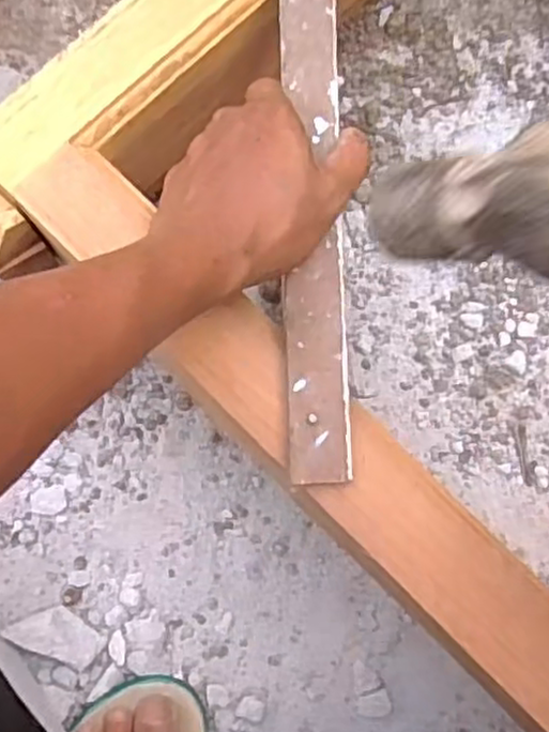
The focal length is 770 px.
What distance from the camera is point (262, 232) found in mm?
361

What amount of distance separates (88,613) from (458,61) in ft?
1.687

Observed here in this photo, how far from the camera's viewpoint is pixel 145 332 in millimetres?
309

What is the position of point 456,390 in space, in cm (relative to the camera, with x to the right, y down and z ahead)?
(13.9, 1.9, 58.8)

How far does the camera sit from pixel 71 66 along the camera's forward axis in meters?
0.439

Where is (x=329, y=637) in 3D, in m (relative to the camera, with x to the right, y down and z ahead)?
(0.040, 0.201, 0.565)

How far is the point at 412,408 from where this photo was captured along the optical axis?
22.99 inches

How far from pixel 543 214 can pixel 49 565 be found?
497 mm

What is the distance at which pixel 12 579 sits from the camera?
0.568 metres

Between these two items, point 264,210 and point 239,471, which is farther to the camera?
point 239,471

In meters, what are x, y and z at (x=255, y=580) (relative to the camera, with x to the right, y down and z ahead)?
(-0.014, 0.160, 0.571)

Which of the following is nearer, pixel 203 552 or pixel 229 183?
pixel 229 183

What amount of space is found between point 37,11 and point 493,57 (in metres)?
0.363

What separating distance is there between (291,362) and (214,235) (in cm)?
8.4

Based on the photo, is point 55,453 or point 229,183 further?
point 55,453

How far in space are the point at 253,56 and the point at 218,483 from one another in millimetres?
297

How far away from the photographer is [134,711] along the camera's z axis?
0.537 m

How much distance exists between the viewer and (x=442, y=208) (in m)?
0.200

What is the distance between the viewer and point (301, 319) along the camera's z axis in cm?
40.4

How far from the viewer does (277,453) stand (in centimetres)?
40.2

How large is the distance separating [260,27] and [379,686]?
0.457m
